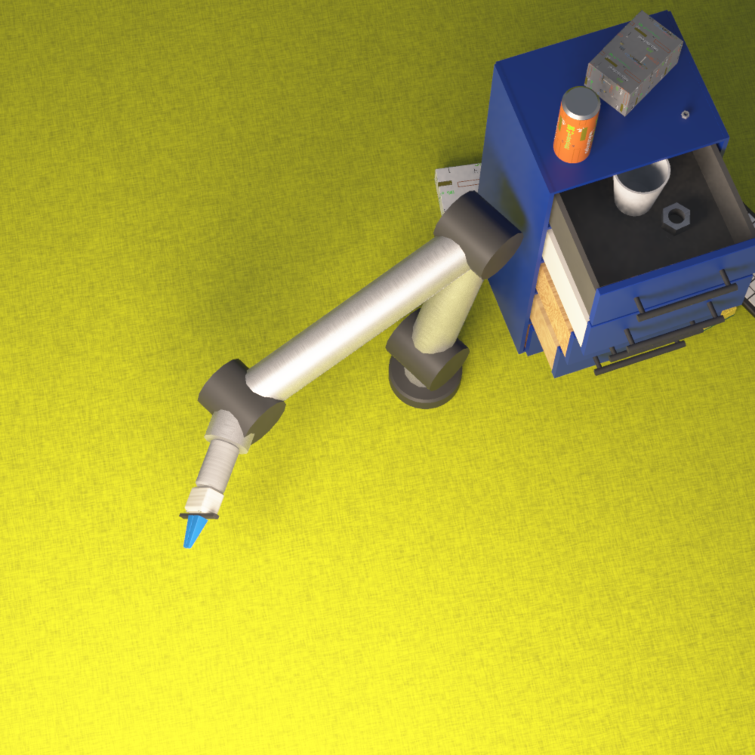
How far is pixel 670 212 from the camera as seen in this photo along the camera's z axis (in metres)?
3.31

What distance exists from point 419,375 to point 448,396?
0.10 m

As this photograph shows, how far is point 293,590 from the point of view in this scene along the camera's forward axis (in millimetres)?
3579

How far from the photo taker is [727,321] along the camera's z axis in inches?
148.41

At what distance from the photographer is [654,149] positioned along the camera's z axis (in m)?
3.24

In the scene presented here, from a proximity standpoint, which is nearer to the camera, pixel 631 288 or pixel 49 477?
pixel 631 288

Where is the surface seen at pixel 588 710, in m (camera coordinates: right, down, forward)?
(0.325, 0.513, 3.514)

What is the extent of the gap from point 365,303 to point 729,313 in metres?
0.70

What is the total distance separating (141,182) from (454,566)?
2.793ft

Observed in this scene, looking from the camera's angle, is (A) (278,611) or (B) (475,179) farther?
(B) (475,179)

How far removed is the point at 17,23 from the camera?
155.92 inches

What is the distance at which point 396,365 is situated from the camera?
3690 mm

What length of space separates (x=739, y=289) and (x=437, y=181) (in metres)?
0.68

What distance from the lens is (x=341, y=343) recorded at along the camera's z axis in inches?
133.70

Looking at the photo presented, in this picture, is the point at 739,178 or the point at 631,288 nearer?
the point at 631,288

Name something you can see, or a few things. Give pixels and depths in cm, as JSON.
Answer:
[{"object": "box", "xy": [633, 63], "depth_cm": 321.8}, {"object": "nut", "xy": [675, 211], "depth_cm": 331.2}]

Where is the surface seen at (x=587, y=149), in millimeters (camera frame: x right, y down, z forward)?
(293, -320, 3195)

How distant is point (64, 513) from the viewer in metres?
3.62
